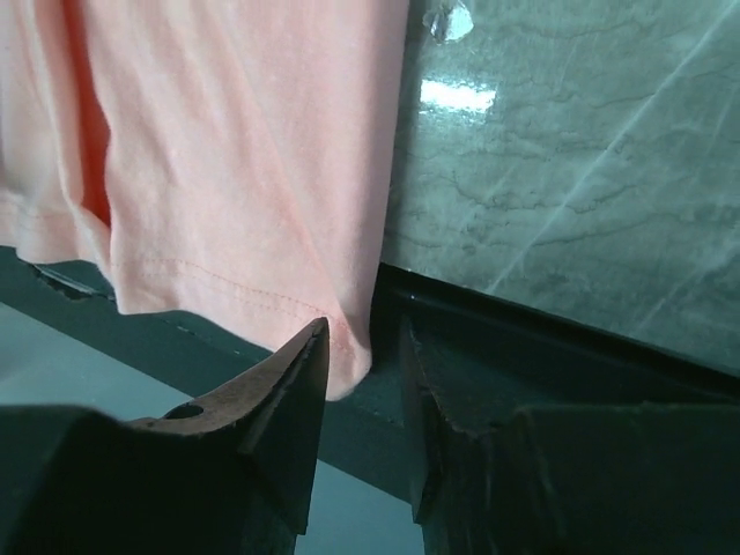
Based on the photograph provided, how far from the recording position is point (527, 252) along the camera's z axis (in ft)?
0.416

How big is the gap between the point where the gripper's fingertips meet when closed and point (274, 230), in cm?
4.7

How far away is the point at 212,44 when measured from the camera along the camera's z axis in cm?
13.5

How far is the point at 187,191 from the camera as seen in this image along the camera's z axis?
16.9 cm

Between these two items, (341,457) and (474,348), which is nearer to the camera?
(474,348)

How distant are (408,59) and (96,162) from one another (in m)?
0.140

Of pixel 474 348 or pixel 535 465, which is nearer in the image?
pixel 535 465

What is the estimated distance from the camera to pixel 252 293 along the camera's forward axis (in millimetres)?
176

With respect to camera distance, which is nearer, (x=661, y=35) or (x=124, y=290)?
(x=661, y=35)

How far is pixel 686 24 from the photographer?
0.289 feet

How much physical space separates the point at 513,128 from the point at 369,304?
2.73 inches

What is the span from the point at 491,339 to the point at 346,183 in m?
0.067

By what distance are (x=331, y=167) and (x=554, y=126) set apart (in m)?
0.059

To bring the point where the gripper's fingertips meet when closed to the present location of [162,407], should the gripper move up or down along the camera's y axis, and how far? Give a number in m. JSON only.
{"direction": "down", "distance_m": 0.065}

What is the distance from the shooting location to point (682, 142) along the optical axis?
0.098 metres

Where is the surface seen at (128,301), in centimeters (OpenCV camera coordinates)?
(-10.9, 1.1, 19.7)

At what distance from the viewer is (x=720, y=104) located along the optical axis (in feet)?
0.300

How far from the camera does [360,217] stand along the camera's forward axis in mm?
131

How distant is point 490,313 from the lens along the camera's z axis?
14.3 cm

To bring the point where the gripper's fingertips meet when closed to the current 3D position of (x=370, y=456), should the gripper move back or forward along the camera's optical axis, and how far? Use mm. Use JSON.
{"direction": "forward", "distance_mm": 55}

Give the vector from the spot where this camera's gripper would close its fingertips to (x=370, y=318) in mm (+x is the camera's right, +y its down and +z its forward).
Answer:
(2, -3, 17)

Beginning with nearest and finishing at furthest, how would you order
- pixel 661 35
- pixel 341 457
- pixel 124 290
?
pixel 661 35, pixel 124 290, pixel 341 457

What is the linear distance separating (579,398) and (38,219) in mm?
242

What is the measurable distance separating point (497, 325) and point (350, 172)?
0.214 feet

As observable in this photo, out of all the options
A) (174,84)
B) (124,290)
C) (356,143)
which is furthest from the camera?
(124,290)

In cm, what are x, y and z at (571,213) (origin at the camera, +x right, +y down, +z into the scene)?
(4.9, -1.6, 11.6)

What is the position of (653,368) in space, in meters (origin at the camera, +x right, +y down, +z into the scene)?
(0.077, 0.026, 0.127)
